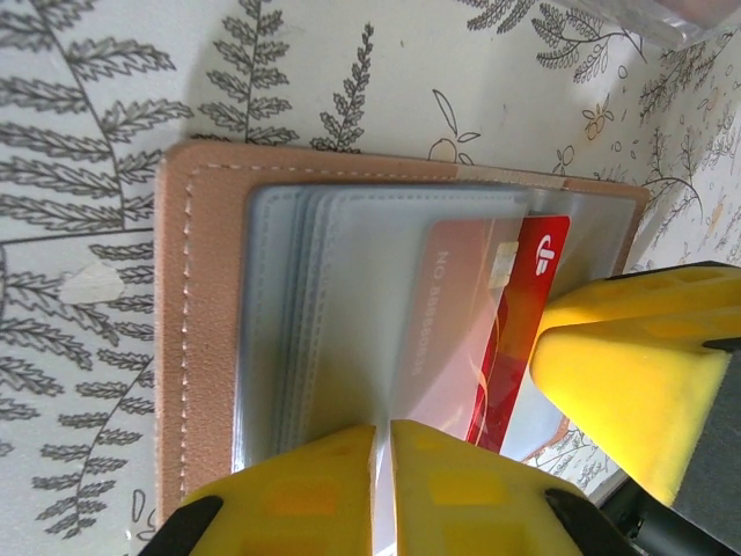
fingertips to the red credit card seen at [541, 240]: 60 mm.
fingertips to the leather: 63 mm.
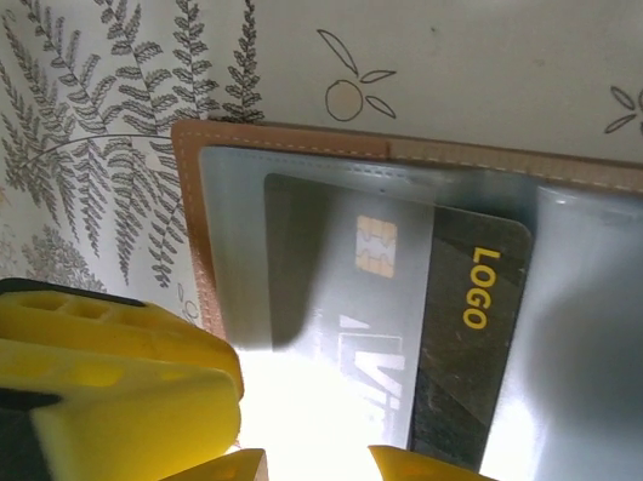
fingertips to the dark credit card seen at [482, 252]: 52 mm.
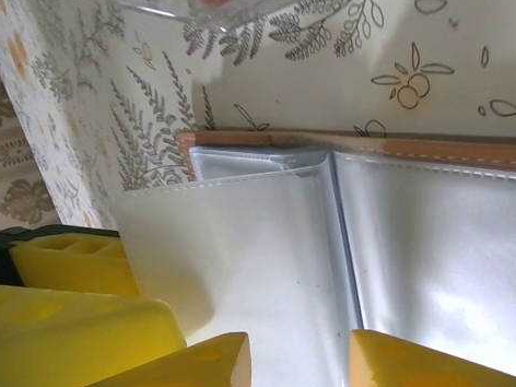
fingertips to the wallet: 28 mm.
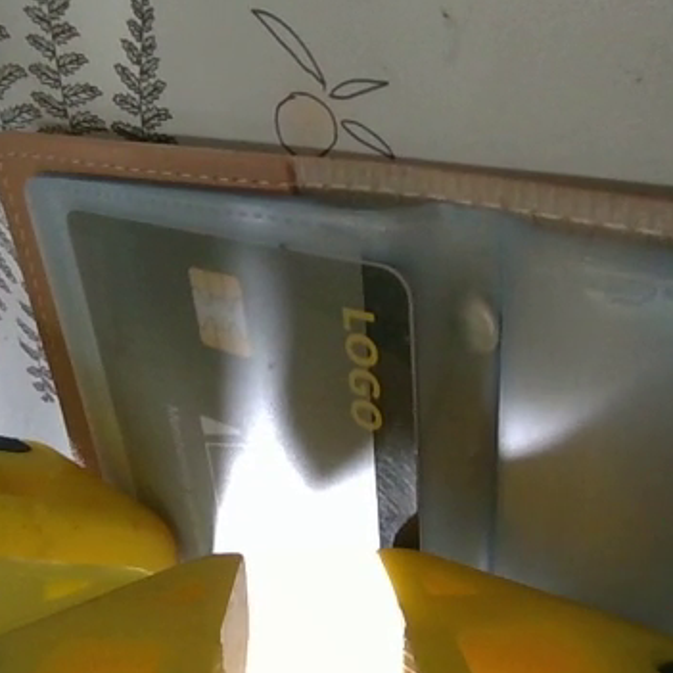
fingertips to the dark credit card: 33 mm.
